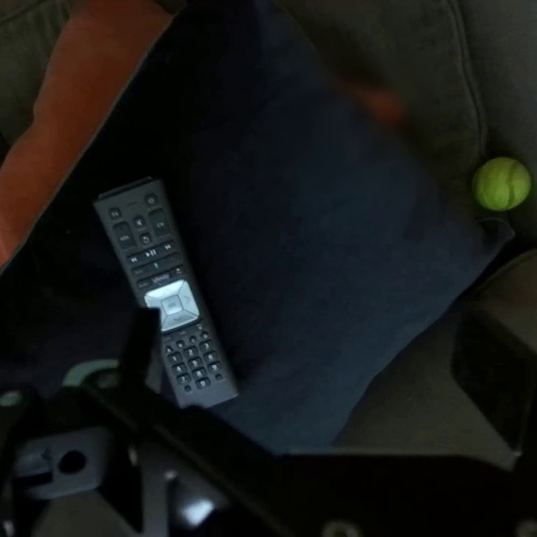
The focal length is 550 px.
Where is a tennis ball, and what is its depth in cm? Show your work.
Position in the image: (501, 177)
Endpoints: (501, 157), (501, 210)
Apparent size = 210 − 157 = 53 px
Real size ≈ 6.2 cm
Distance from the camera = focal length × real size / apparent size = 550 × 6.2 / 53 = 64.3 cm
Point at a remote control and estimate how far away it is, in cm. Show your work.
Position in the image: (133, 209)
Endpoints: (142, 305), (196, 285)
Apparent size = √((196 − 142)² + (305 − 285)²) = 58 px
Real size ≈ 4.2 cm
Distance from the camera = focal length × real size / apparent size = 550 × 4.2 / 58 = 39.8 cm
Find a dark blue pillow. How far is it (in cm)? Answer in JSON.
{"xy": [335, 250], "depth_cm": 44.3}
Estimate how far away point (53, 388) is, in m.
0.43
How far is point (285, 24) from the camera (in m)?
0.41
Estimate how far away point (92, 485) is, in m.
0.12
